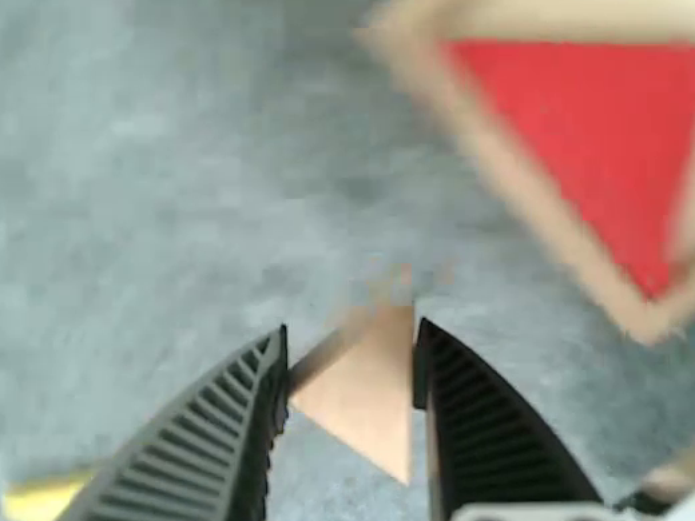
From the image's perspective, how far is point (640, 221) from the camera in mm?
154

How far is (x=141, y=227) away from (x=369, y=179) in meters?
0.07

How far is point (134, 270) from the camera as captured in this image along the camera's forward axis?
0.646 feet

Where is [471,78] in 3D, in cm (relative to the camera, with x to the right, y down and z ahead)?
(2.8, -4.1, 13.7)

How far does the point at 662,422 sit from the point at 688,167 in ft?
0.31

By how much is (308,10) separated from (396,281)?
83 millimetres

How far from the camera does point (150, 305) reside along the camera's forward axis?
20.2 centimetres

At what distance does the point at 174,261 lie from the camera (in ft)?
0.63

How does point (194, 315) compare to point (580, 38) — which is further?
point (194, 315)

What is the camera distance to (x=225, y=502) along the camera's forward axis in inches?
3.27

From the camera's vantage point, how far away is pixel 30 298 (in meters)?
0.20

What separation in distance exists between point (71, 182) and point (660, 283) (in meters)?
0.17

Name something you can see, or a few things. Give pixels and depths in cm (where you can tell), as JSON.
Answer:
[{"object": "red triangle", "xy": [596, 130], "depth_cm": 14.2}, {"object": "tan triangle", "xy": [368, 397]}]

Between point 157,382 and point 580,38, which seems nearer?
point 580,38

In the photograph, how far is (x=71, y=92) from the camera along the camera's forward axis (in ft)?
0.56

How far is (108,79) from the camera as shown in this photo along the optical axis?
6.69 inches

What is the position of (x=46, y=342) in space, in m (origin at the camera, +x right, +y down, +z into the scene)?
(-0.103, 0.028, 0.211)

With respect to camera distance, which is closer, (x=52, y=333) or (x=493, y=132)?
(x=493, y=132)
